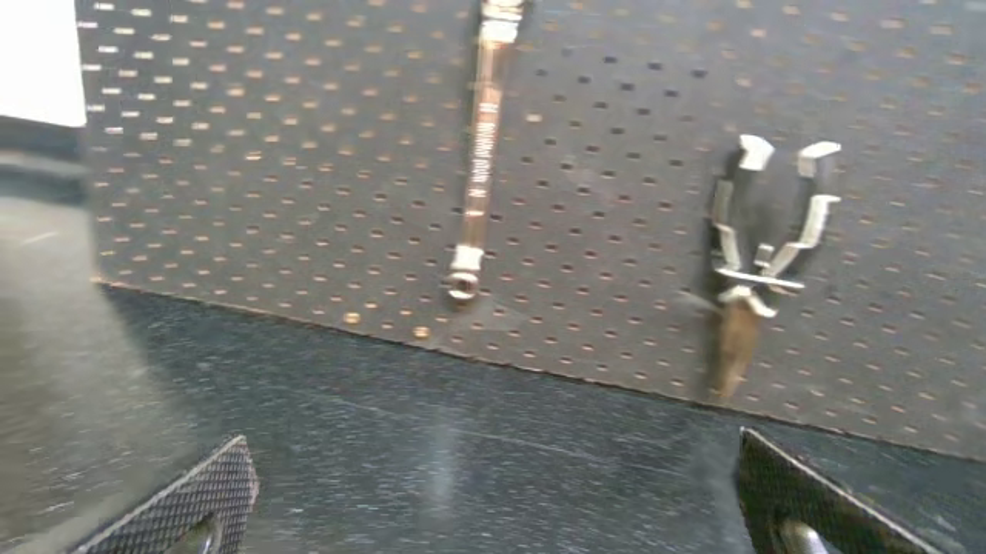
end effector line-up move for the pegboard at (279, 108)	left by 150 millimeters / up by 28 millimeters
the silver wrench at (478, 213) from gripper fingertips	238 millimeters
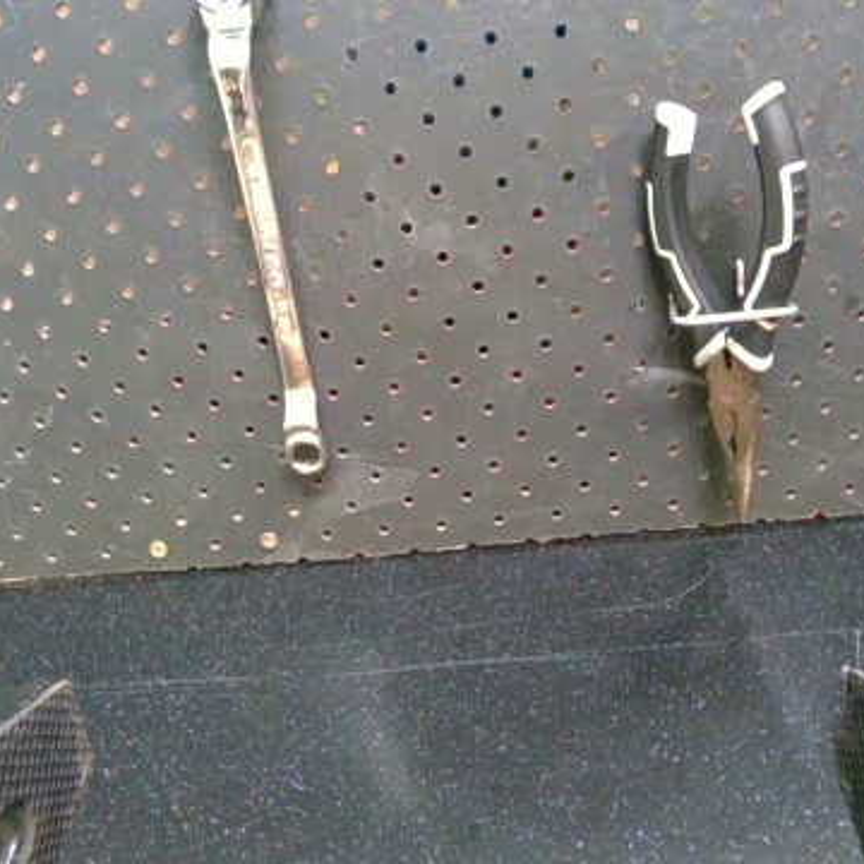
end effector line-up move for the silver wrench	left by 89 millimeters / up by 74 millimeters
the pliers at (730, 310) from gripper fingertips	258 millimeters
